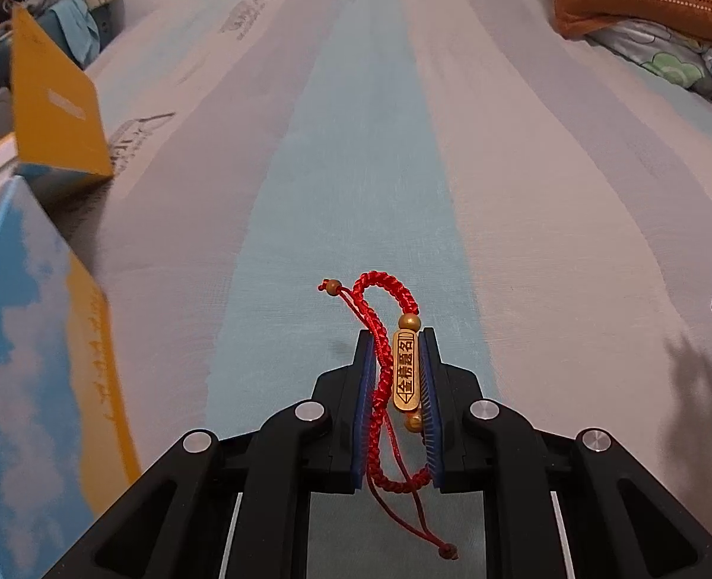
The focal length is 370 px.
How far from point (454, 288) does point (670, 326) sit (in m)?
0.154

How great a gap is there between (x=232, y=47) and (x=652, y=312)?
753 millimetres

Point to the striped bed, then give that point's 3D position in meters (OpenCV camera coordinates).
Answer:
[339, 134], at (-0.018, -0.146, 0.324)

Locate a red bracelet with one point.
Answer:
[392,389]

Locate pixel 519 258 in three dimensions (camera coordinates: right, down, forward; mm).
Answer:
(104, -19, 216)

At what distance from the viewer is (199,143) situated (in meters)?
0.343

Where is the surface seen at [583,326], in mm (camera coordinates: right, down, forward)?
(131, 24, 181)

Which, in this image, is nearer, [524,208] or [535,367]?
[535,367]

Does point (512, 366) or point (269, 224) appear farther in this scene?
point (269, 224)

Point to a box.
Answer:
(36, 360)

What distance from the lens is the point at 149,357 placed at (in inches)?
7.80

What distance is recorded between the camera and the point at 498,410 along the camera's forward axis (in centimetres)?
7.5

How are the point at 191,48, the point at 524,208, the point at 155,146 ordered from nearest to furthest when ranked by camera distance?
1. the point at 524,208
2. the point at 155,146
3. the point at 191,48

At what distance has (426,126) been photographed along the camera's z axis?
32.3cm

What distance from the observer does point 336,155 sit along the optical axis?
301 millimetres

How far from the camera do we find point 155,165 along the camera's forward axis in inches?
12.86

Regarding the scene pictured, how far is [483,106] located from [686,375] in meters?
0.332

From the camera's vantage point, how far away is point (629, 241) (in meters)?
0.214

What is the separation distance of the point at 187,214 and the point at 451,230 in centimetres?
20.6

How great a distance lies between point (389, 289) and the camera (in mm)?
138

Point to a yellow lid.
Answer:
(57, 110)
